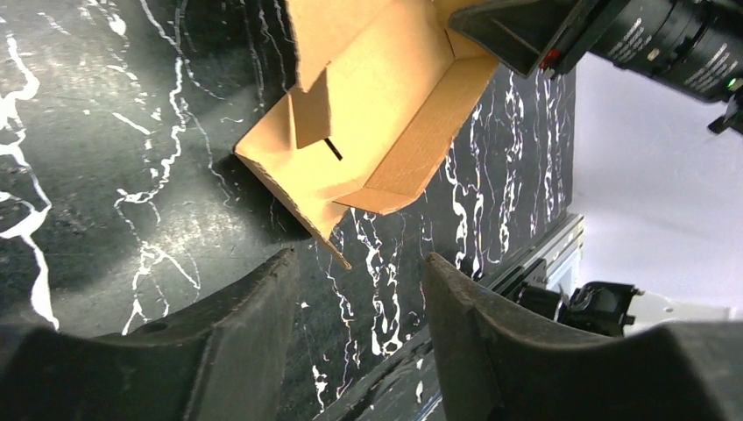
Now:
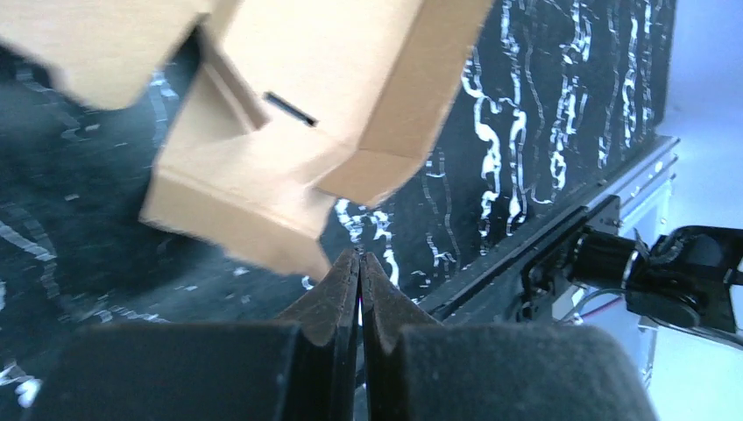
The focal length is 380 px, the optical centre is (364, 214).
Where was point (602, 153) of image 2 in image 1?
[532, 226]
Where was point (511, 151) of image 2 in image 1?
[474, 222]
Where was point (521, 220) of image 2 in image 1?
[480, 275]
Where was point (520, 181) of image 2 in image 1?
[480, 245]
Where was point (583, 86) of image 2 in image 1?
[519, 177]
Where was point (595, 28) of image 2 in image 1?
[525, 137]
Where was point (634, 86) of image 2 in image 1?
[551, 177]
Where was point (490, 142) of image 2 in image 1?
[461, 216]
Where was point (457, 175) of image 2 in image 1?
[440, 240]
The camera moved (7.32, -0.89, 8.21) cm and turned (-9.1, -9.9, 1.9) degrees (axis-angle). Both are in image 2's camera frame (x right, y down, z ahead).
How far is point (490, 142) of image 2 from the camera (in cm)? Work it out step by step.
In image 1: (461, 216)
Lens distortion: small
With the camera's turn undone = (461, 216) rotated by (9.1, 9.9, -1.9) degrees = (536, 149)
Disparity in x = 536 - 490 = 46 px
Pixels from centre = 536 - 364 = 172 px
Depth = (focal length * move right - pixels from centre * move ahead) / disparity = (380 * 7.32 - 172 * 8.21) / 46 = (2781.6 - 1412.12) / 46 = 1369.48 / 46 = 29.8 cm
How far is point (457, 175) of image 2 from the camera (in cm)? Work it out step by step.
In image 1: (440, 240)
Lens distortion: small
With the camera's turn undone = (440, 240) rotated by (9.1, 9.9, -1.9) degrees = (512, 175)
Disparity in x = 512 - 457 = 55 px
Pixels from centre = 512 - 364 = 148 px
Depth = (focal length * move right - pixels from centre * move ahead) / disparity = (380 * 7.32 - 148 * 8.21) / 55 = (2781.6 - 1215.08) / 55 = 1566.52 / 55 = 28.5 cm
